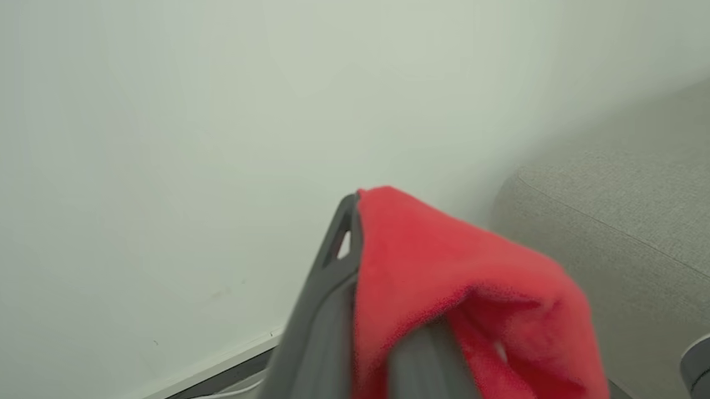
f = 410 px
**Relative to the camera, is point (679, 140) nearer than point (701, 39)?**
yes

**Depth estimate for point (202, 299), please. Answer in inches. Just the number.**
25.1

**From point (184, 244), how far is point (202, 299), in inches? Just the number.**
4.1

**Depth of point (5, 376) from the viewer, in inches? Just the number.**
21.2

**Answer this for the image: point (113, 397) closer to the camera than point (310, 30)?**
no

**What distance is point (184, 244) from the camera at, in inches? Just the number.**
23.1

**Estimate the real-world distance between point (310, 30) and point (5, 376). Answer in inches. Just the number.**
24.8

